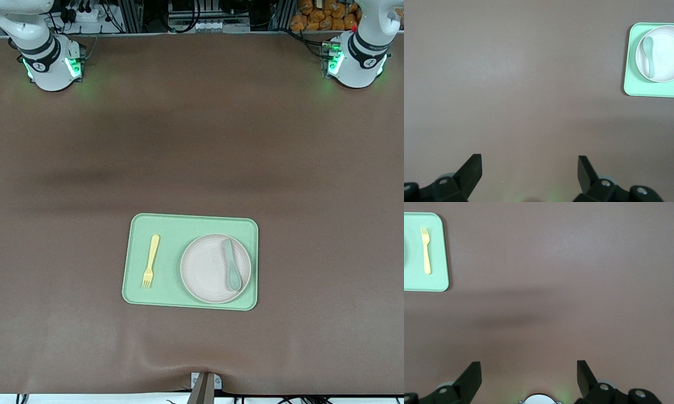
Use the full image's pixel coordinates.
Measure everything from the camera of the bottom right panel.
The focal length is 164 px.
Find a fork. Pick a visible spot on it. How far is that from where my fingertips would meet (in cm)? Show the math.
Where the fingertips would meet: at (529, 363), depth ≈ 16.4 cm
Fork: at (425, 249), depth ≈ 57.0 cm
Forward = object depth - fingertip depth = 57.0 - 16.4 = 40.6 cm
Right of the fingertips ≈ -39.2 cm
Down from the fingertips ≈ -25.0 cm
Total distance = √(forward² + right² + down²) = √(40.6² + (-39.2)² + (-25.0)²) = 61.7 cm
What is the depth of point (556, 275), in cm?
56.7
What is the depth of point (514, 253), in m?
0.56
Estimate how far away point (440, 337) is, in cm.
65.4
